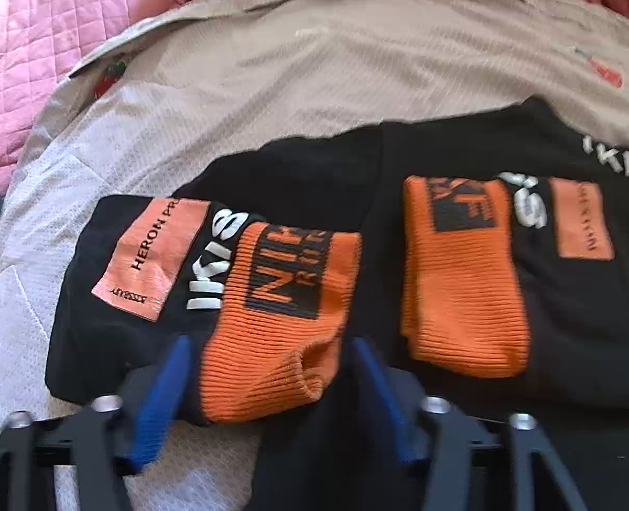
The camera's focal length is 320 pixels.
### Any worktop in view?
no

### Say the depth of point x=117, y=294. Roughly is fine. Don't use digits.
one hundred thirty-eight millimetres

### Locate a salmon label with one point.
x=151, y=262

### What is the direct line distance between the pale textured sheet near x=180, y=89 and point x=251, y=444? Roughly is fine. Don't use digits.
two hundred ninety-seven millimetres

